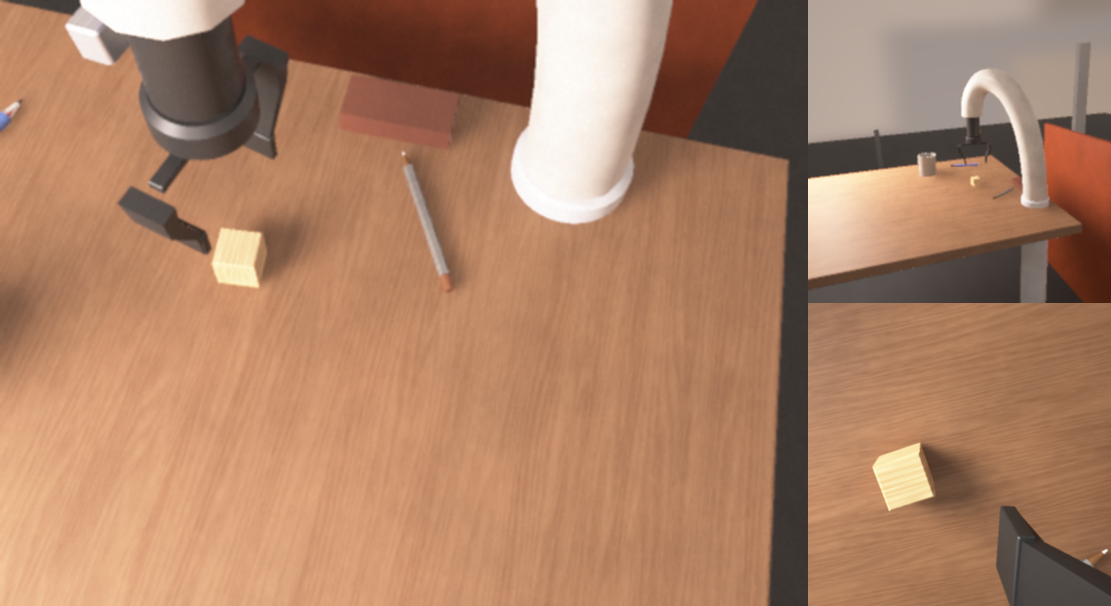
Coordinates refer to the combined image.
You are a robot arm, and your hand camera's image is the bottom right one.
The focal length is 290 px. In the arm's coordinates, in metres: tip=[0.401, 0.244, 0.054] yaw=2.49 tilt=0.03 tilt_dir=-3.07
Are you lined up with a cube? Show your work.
Cube: pixel (904, 476)
Going straight down, the gripper lands at: (908, 482)
Gap right in the picture ≈ -0.003 m
Gap up in the picture ≈ 0.003 m
Picture right, in the arm's axes = (cos(yaw), sin(yaw)) = (cos(2.49), sin(2.49)) = (-0.795, 0.606)
Picture up, in the arm's axes = (-sin(yaw), cos(yaw)) = (-0.606, -0.795)
Move = gap right × picture right + gap up × picture up = -0.003 × (-0.795, 0.606) + 0.003 × (-0.606, -0.795) = (0.001, -0.004) m
New position = tip + move = (0.401, 0.244) + (0.001, -0.004) = (0.402, 0.240) m
Distance to move = √(0.001² + (-0.004)²) = 0.004 m
Lined up (within 0.02 m)? 0.004 < 0.02, so yes
